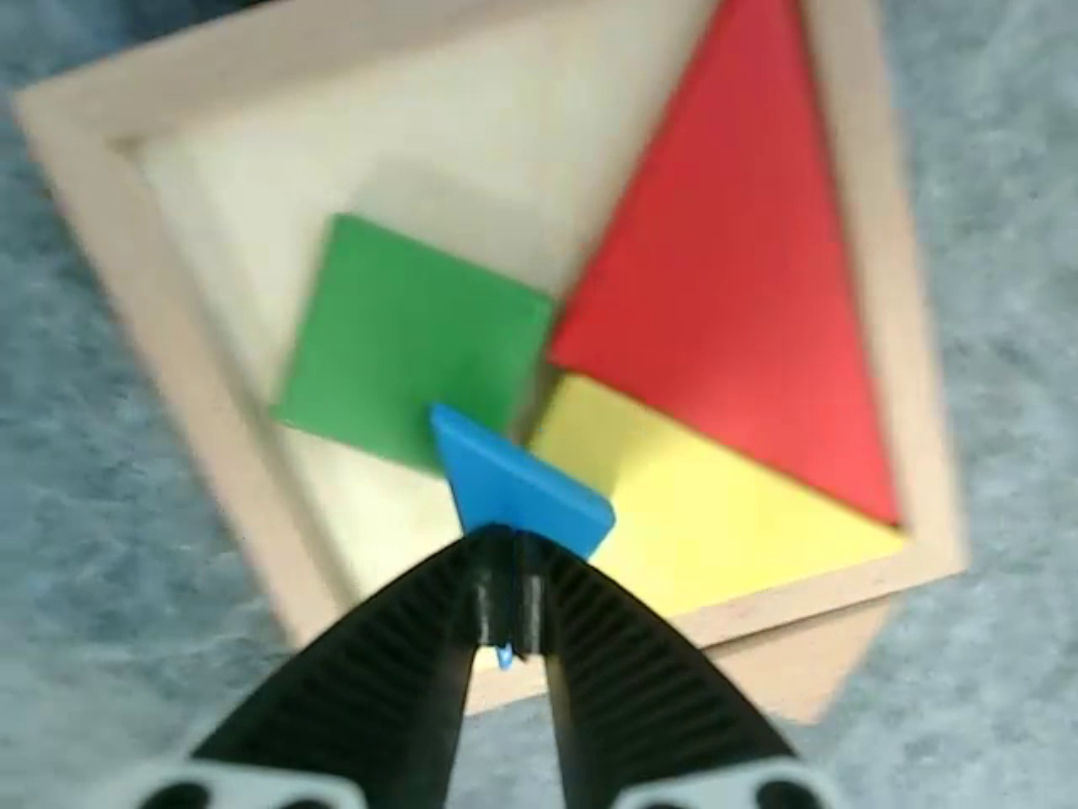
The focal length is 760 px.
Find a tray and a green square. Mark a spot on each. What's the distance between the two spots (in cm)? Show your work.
Tray: at (339, 61), depth ≈ 10.6 cm
Green square: at (411, 346), depth ≈ 11.8 cm
Gap in the image plane ≈ 4.0 cm
Depth gap = 11.8 − 10.6 = 1.2 cm
Distance = √(gap in the image plane² + depth gap²) = √(4.0² + 1.2²) = 4.2 cm
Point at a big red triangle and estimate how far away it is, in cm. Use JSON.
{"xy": [743, 287], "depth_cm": 12.0}
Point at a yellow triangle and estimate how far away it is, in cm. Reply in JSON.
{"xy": [708, 521], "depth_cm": 13.2}
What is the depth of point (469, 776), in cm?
15.7
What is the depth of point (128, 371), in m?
0.13
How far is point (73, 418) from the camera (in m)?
0.13
